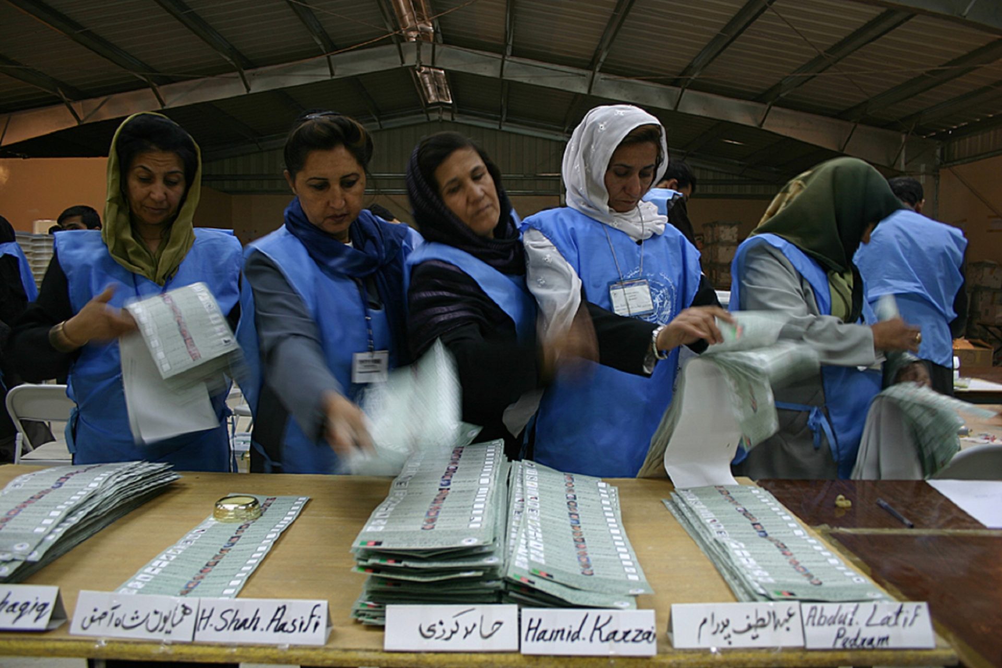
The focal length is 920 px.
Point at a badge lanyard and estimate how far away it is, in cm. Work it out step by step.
Location: (374, 357)
Edge pixels: (360, 278), (372, 382)
Span in the image = sqrt((372 - 360)^2 + (382 - 278)^2) = 105 px
Real span: about 21.5 cm
Depth = focal length * real span / span in the image = 920 * 21.5 / 105 = 188.4 cm
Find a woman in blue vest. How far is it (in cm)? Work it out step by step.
Location: (617, 283)
Edge pixels: (608, 475), (620, 105)
Span in the image = sqrt((620 - 608)^2 + (475 - 105)^2) = 370 px
Real span: about 81.6 cm
Depth = focal length * real span / span in the image = 920 * 81.6 / 370 = 202.9 cm
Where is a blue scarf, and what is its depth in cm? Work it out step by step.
Location: (361, 261)
Edge pixels: (297, 198), (405, 361)
Span in the image = sqrt((405 - 297)^2 + (361 - 198)^2) = 196 px
Real span: about 42.8 cm
Depth = focal length * real span / span in the image = 920 * 42.8 / 196 = 200.9 cm
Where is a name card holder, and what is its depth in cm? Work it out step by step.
Location: (588, 632)
Edge pixels: (521, 630), (656, 634)
Span in the image = sqrt((656 - 521)^2 + (634 - 630)^2) = 135 px
Real span: about 19.2 cm
Depth = focal length * real span / span in the image = 920 * 19.2 / 135 = 130.8 cm
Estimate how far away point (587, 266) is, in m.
2.038
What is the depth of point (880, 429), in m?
2.096
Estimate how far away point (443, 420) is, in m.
1.498
